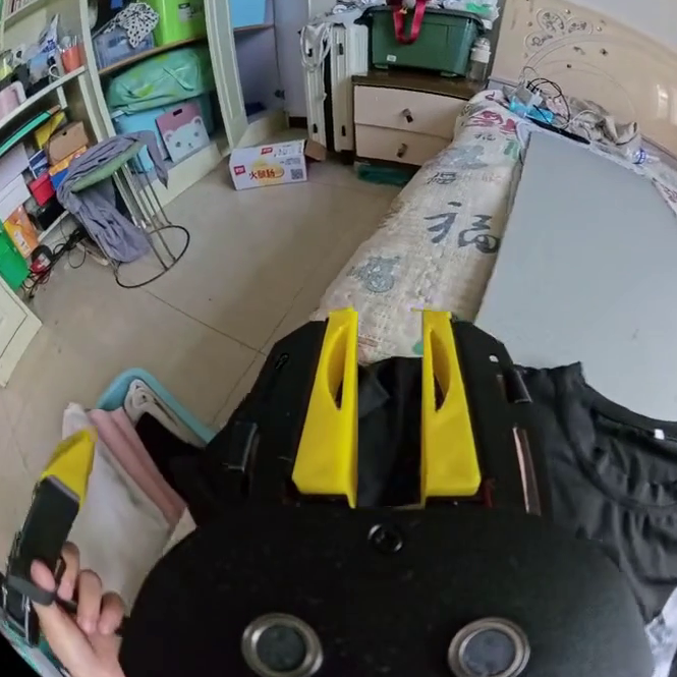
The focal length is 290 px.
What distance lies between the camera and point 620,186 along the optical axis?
46.4 centimetres

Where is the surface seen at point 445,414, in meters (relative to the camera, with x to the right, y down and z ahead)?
(0.028, 0.021, 0.073)

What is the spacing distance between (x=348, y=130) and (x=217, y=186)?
2.815 ft

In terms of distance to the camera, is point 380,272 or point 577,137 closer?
point 380,272

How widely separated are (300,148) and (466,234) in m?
1.368

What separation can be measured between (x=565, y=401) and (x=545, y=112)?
4.254 ft

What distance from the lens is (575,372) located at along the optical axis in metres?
0.216

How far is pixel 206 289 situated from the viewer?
1.121 metres

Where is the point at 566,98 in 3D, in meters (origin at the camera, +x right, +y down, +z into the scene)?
(1.045, -1.174, 0.782)

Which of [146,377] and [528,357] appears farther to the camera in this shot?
[146,377]

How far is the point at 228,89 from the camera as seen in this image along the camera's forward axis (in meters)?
1.294

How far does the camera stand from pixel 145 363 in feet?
3.156

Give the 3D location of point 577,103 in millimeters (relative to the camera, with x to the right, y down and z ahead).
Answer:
(1091, -1139, 757)

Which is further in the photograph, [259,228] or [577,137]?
[259,228]

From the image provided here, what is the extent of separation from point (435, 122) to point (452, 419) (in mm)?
1470

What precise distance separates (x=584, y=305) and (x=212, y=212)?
1663 mm

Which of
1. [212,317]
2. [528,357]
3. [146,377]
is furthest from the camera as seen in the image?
[212,317]

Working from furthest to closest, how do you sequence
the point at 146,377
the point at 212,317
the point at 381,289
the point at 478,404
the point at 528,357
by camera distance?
1. the point at 212,317
2. the point at 146,377
3. the point at 381,289
4. the point at 528,357
5. the point at 478,404

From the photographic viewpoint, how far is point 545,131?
0.698m

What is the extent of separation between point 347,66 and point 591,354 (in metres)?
1.649

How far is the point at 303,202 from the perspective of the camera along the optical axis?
1381 millimetres

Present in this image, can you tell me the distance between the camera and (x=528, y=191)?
430mm

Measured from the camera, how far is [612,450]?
0.578 feet
